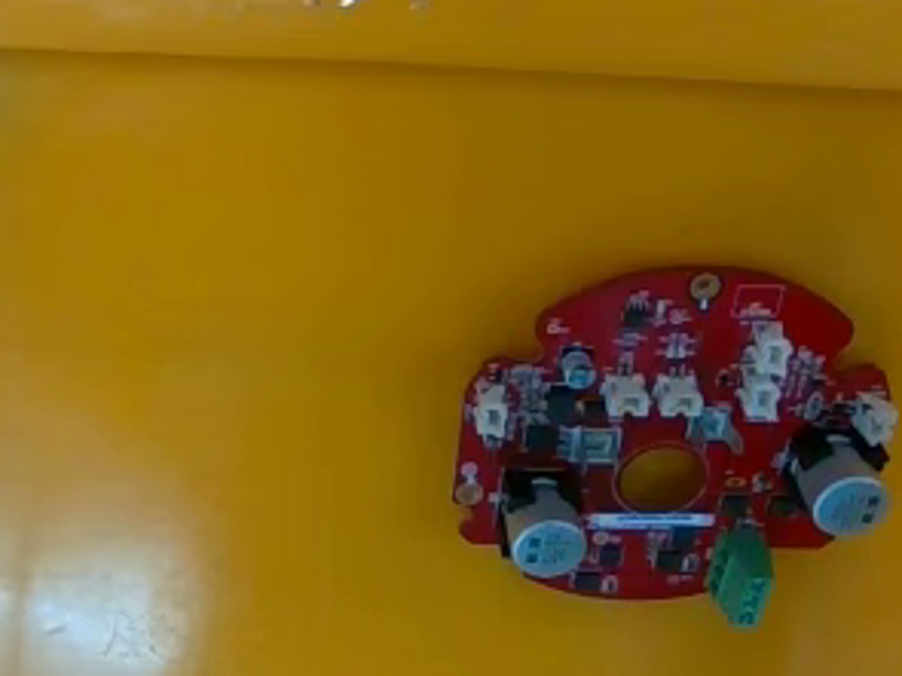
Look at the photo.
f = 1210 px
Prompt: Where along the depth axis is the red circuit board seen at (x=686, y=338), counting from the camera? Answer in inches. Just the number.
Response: 9.7

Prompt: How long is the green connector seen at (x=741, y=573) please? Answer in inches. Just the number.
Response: 0.9

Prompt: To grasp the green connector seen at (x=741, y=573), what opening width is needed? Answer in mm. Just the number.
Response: 15

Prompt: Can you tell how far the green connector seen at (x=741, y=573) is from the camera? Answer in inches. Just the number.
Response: 10.4

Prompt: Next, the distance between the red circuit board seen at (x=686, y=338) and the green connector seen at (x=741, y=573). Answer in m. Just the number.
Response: 0.060

